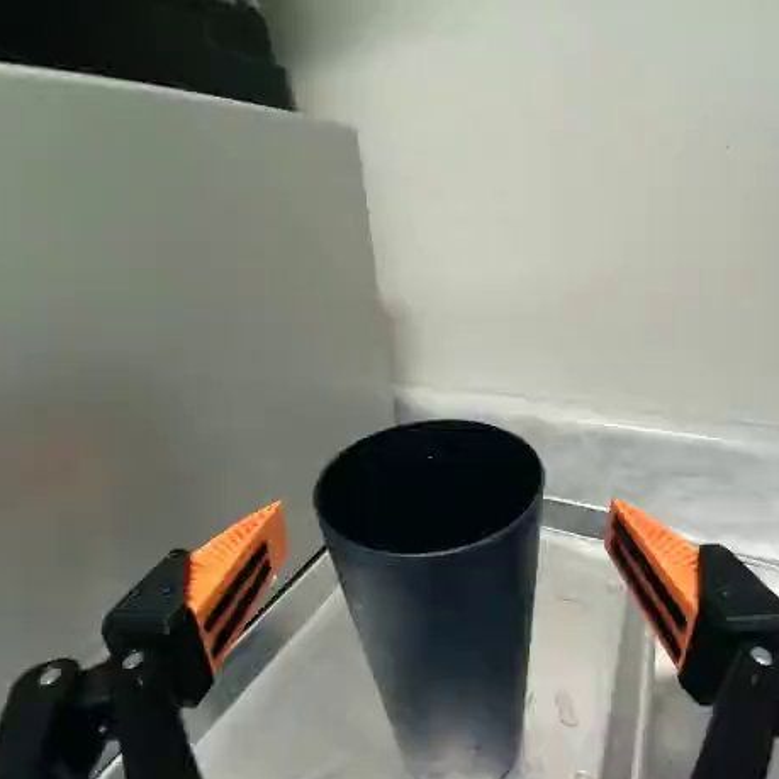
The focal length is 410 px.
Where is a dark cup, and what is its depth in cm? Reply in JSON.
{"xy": [430, 506], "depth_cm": 20.5}
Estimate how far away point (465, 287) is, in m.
0.378
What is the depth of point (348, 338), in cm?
31.5
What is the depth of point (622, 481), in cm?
35.6
